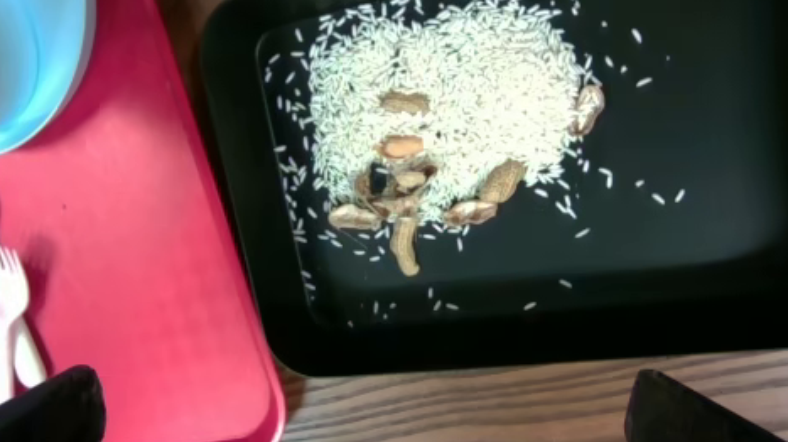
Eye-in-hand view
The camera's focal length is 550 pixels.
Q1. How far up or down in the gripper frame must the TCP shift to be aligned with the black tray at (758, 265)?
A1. Move the gripper 6.2 cm down.

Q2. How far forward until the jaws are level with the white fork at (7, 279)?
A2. 22.1 cm.

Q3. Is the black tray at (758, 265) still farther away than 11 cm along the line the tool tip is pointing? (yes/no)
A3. Yes.

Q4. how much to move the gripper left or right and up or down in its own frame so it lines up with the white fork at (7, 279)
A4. Go 23.0 cm left and 12.3 cm down.

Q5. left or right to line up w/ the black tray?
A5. From what I can see, right.

